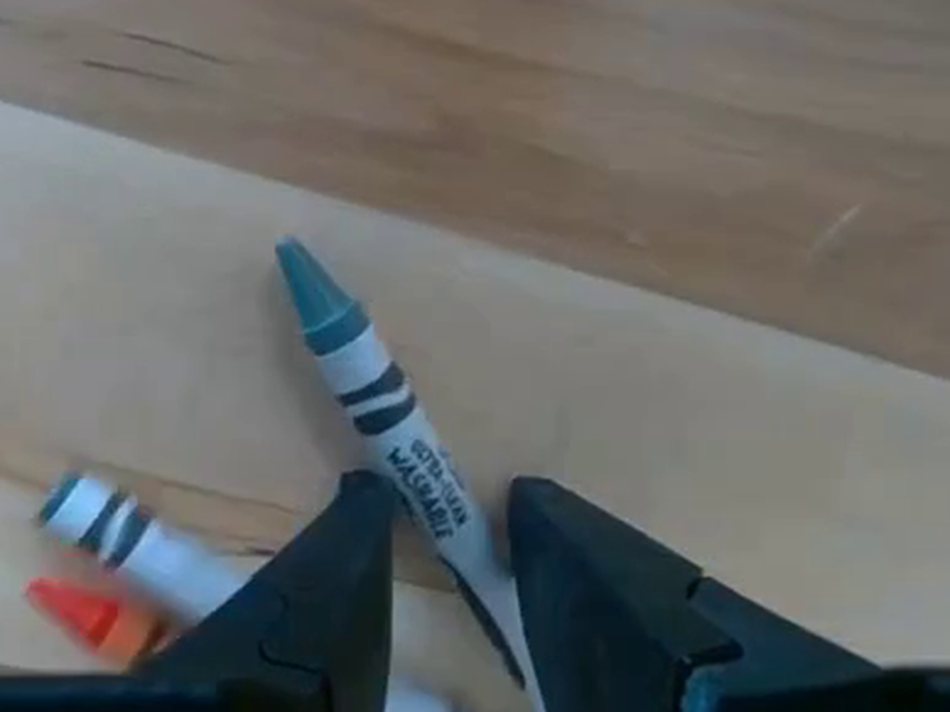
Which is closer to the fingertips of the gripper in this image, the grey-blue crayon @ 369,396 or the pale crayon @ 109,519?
The grey-blue crayon
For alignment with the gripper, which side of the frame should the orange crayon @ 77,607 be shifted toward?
Right
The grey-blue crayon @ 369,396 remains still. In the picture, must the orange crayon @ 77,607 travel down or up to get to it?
Up
